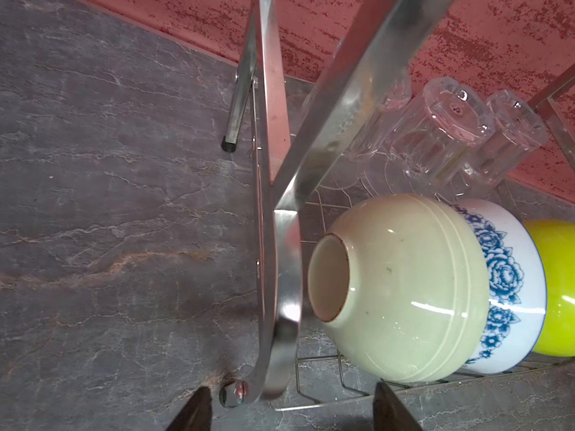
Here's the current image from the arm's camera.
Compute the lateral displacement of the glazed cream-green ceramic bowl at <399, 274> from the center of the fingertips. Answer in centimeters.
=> 6 centimeters right.
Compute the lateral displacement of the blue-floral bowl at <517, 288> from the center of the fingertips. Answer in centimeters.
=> 13 centimeters right.
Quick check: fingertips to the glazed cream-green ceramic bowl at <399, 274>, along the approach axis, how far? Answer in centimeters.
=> 6 centimeters.
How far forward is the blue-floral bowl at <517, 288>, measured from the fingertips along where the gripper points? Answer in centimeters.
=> 7 centimeters.
